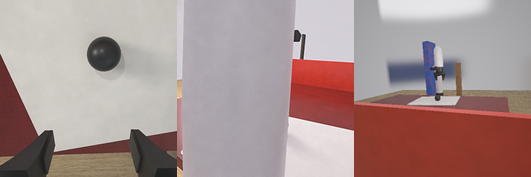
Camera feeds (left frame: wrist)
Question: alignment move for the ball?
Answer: 18 mm to the right and 29 mm up.

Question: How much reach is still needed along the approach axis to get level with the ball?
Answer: Something like 136 mm.

